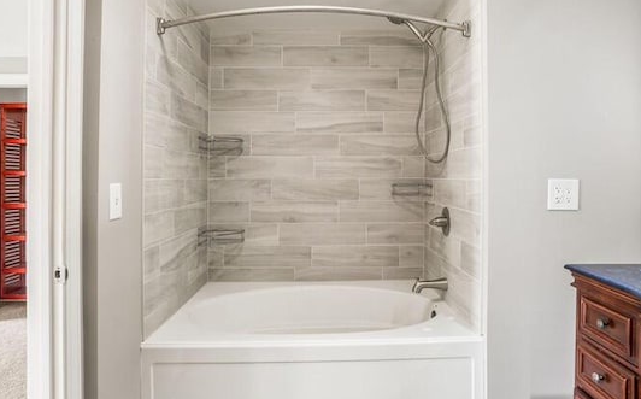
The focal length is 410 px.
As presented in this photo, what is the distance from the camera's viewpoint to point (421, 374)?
5.74ft

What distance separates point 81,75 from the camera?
4.38ft

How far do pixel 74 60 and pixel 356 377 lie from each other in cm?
157

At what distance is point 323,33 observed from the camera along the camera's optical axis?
271 cm

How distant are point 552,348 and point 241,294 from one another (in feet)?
5.50

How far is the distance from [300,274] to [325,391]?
3.59 ft

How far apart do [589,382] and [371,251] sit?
1546mm

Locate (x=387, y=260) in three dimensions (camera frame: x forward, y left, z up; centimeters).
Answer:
(277, -46, -42)

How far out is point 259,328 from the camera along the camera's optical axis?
255 centimetres

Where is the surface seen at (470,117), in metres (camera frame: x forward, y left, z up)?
(1.89, -0.70, 0.38)

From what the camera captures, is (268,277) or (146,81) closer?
(146,81)

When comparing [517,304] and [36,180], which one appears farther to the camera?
[517,304]

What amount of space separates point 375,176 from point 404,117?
44cm

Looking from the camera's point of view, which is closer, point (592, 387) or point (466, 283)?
point (592, 387)

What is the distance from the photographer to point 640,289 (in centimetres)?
111

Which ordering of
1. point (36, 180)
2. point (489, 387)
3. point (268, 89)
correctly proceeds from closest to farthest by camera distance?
point (36, 180), point (489, 387), point (268, 89)

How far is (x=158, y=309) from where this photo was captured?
1923 millimetres

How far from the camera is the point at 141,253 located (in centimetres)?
174

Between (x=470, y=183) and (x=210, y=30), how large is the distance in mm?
1930

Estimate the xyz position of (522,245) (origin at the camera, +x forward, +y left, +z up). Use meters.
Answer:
(1.75, -0.87, -0.20)

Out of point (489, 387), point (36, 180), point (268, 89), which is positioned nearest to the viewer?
point (36, 180)

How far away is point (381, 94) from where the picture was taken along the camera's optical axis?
2719mm

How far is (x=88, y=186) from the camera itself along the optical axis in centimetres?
138
